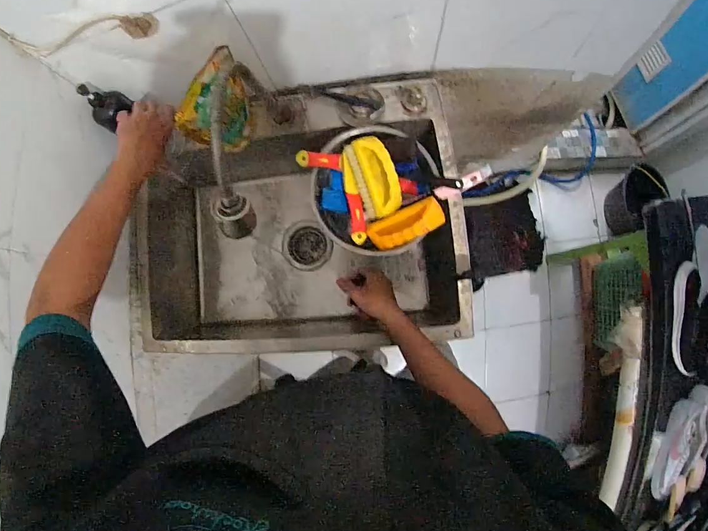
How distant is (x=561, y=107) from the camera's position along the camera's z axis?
0.791m

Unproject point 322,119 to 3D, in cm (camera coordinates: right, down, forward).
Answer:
(-4.9, -25.4, 63.4)

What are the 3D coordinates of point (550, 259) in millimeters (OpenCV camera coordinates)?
(764, -9, 1333)

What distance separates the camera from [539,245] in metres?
1.334

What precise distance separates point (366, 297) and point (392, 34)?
41.5cm

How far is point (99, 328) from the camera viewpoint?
0.550m

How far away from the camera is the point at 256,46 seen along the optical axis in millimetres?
499

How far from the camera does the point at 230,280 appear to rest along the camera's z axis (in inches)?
34.38

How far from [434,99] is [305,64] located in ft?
0.774

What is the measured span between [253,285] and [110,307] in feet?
1.121

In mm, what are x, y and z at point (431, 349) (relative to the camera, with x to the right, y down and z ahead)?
(110, 114, 515)

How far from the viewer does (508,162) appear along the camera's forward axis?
1.195 metres

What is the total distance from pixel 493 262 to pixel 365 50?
3.197 ft

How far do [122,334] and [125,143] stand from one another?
0.369m

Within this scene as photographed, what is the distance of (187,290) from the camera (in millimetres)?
757

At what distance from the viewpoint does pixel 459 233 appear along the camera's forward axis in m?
0.626

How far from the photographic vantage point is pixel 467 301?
0.622 metres

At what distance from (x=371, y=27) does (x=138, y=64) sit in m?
0.370
